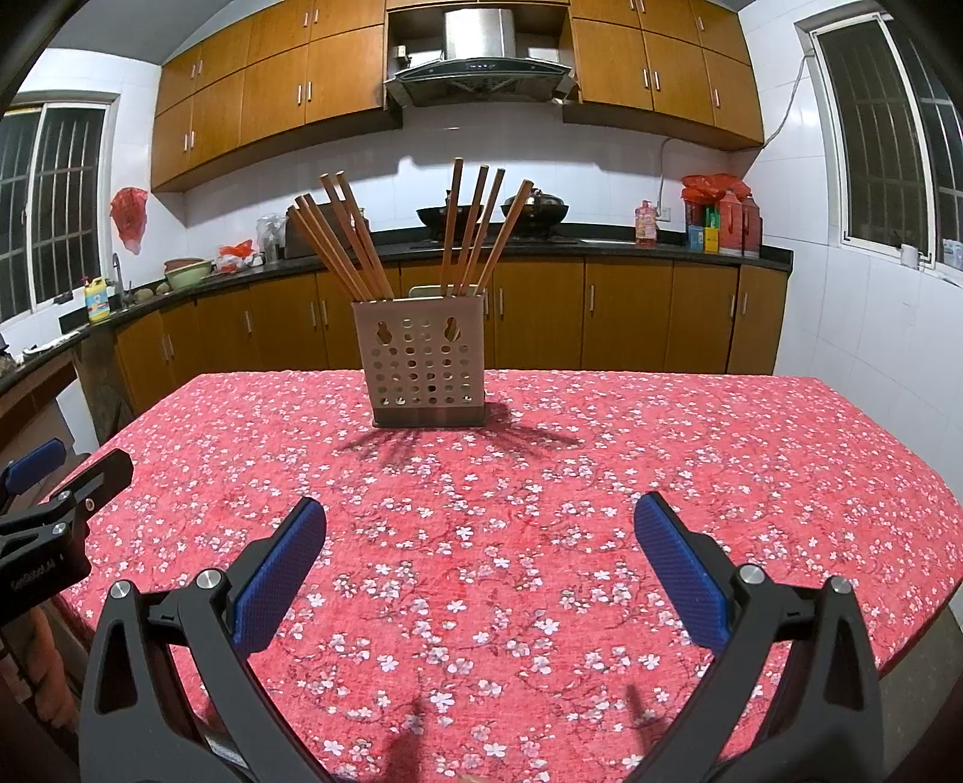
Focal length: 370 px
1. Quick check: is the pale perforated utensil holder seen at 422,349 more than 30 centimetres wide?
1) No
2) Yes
1
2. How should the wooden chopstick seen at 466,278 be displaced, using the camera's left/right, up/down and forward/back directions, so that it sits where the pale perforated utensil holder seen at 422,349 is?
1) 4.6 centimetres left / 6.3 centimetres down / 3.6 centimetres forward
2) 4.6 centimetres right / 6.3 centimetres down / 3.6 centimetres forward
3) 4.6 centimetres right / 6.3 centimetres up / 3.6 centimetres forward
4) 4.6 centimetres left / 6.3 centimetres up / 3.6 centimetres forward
1
